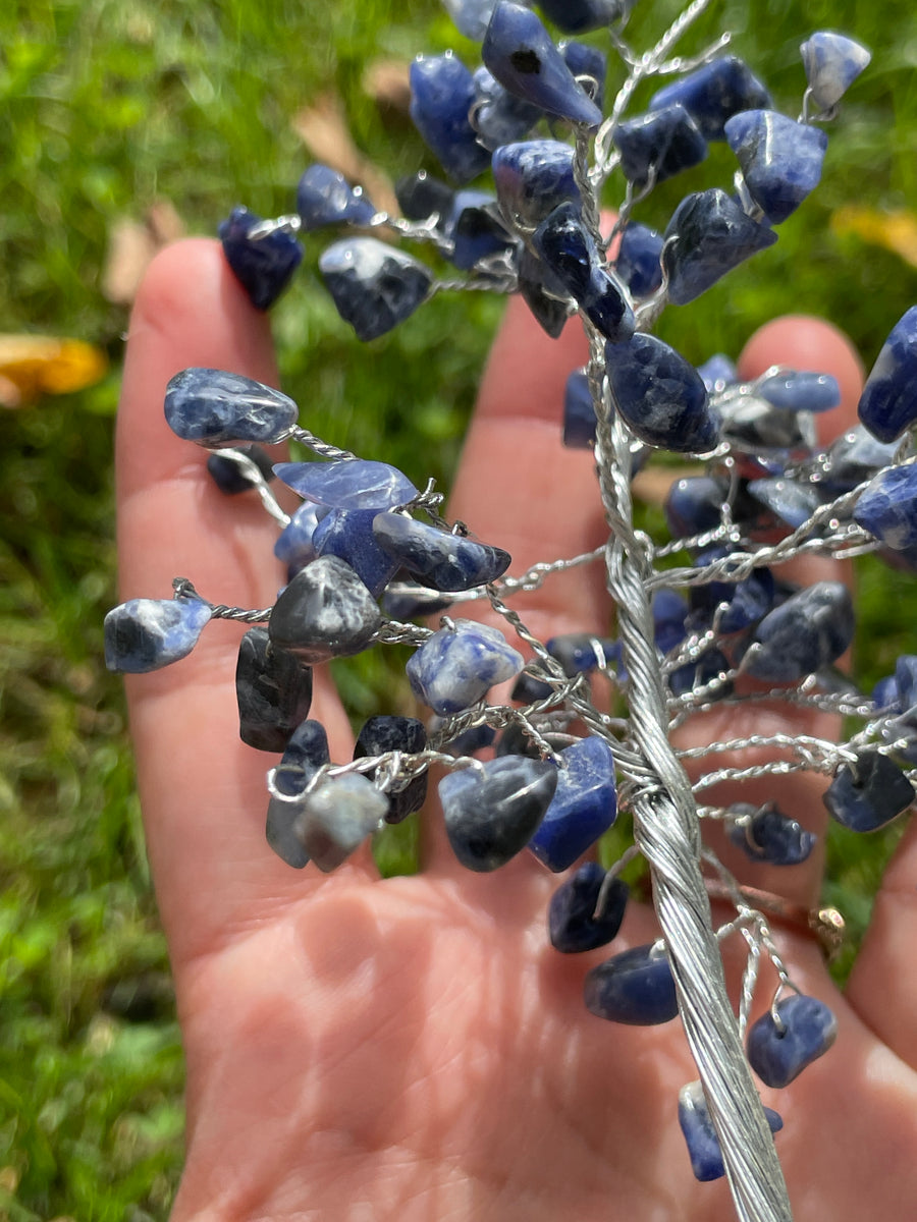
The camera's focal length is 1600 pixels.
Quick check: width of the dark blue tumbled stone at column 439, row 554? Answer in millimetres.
5 millimetres.
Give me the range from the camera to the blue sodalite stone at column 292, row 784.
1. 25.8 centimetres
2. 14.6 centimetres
2
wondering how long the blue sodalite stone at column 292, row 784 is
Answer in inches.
0.5 inches.
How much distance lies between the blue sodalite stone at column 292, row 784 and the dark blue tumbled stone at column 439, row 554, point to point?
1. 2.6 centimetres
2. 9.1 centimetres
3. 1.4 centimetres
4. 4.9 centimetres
1
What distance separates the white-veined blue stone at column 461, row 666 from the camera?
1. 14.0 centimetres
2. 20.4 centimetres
1
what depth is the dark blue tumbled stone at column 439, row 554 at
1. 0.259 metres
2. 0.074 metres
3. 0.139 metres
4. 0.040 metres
3
